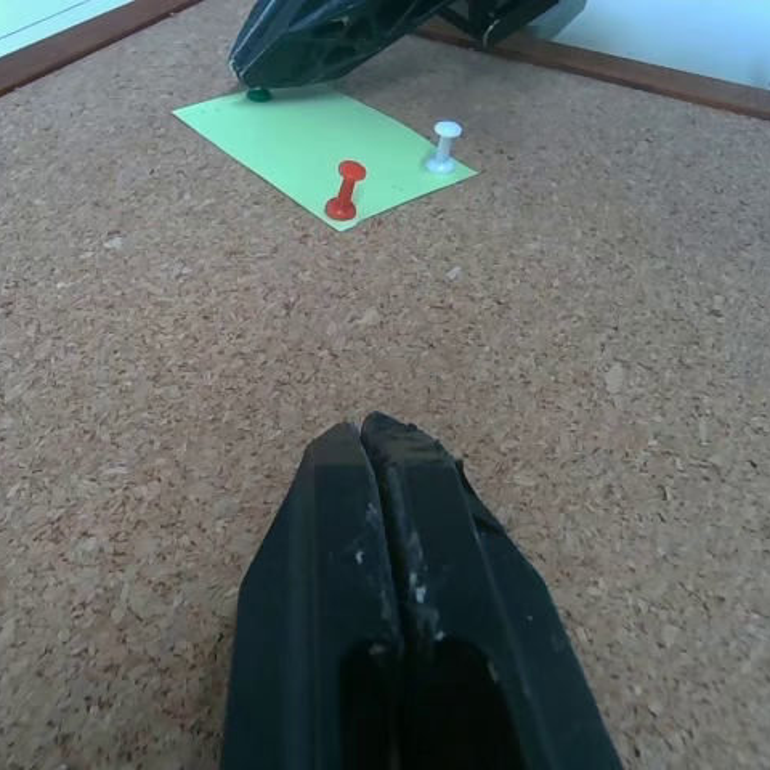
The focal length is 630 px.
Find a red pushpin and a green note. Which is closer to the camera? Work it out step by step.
Red pushpin: at (340, 209), depth ≈ 15.2 cm
Green note: at (294, 137), depth ≈ 17.7 cm
Comparison: 15.2 < 17.7
Closer to the camera: red pushpin
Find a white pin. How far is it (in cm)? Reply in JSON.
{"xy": [440, 164], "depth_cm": 17.0}
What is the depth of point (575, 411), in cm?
11.5
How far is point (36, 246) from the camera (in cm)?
14.1
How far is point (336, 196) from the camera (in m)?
0.158
